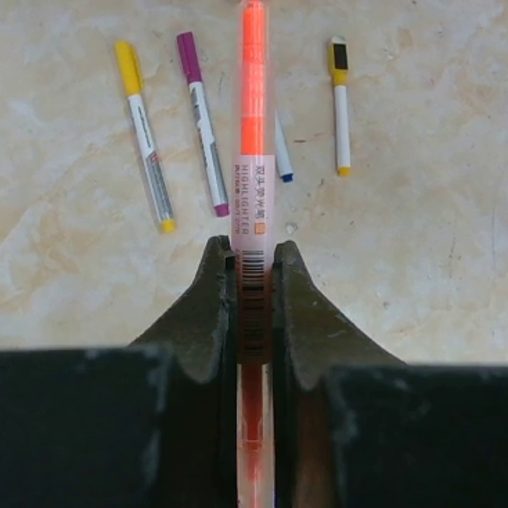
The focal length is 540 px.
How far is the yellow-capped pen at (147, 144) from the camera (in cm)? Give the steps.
Actual size ≈ 14.0 cm
Endpoints: (123, 42), (169, 232)
Size in pixels = √((169 - 123)² + (232 - 42)²) = 195 px
Distance from the camera = focal length × actual size / size in pixels = 540 × 14.0 / 195 = 38.8 cm
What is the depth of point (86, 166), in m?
0.369
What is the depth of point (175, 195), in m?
0.379
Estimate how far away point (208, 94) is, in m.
0.403
